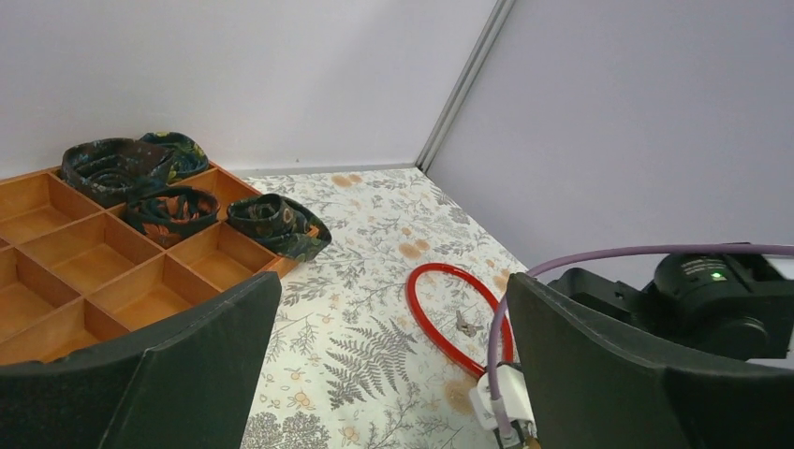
the wooden tray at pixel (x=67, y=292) forward distance from tips along the approach axis: 102 millimetres
gripper lateral delta to the wooden tray: left: 292 millimetres
distance from fingertips to the colourful cloth at pixel (x=269, y=217): 351 millimetres
